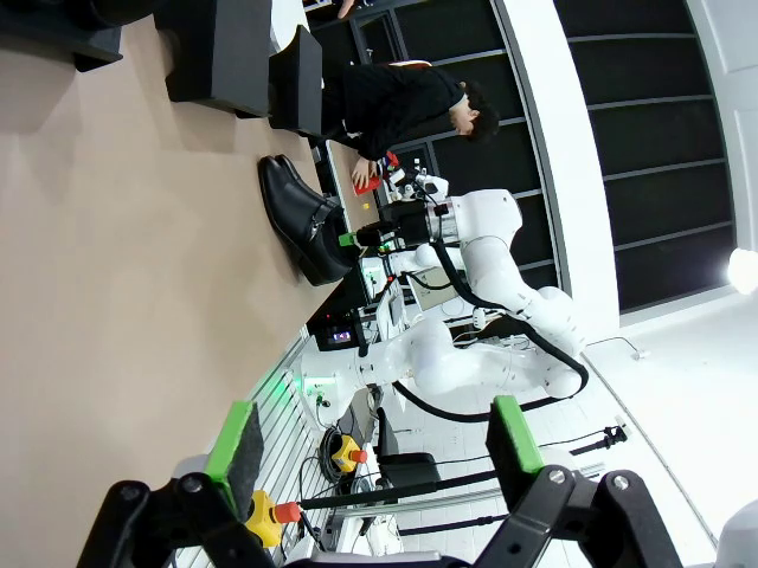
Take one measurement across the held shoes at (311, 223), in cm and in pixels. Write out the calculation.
Physical span ≈ 26.5 cm
Endpoints: (270, 155), (343, 276)
Span in pixels = √((343 - 270)² + (276 - 155)²) = 141 px
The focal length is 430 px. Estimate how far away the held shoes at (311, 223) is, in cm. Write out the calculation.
Distance from the camera = focal length × physical span / span in pixels = 430 × 26.5 / 141 = 80.8 cm
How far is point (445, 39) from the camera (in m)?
4.022
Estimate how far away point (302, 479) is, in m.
0.935
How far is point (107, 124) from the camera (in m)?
0.350
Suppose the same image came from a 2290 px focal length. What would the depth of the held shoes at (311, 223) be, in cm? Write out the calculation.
Distance from the camera = focal length × physical span / span in pixels = 2290 × 26.5 / 141 = 430.4 cm
